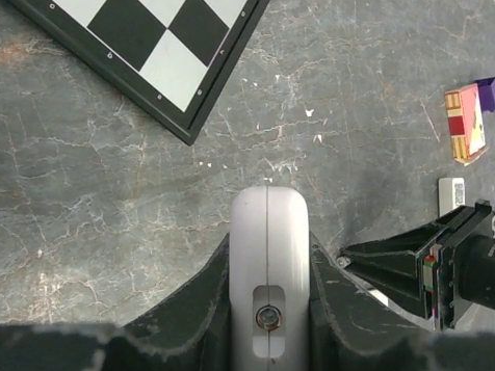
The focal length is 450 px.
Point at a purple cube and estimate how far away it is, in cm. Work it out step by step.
Position in the image: (489, 83)
Edge pixels: (486, 78), (493, 111)
Size in pixels = √((493 - 486)² + (111 - 78)²) = 34 px
True size ≈ 4.9 cm
Distance = focal length × true size / size in pixels = 450 × 4.9 / 34 = 64.9 cm
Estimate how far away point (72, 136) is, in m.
0.248
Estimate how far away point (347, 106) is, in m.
0.433
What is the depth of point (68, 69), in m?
0.247
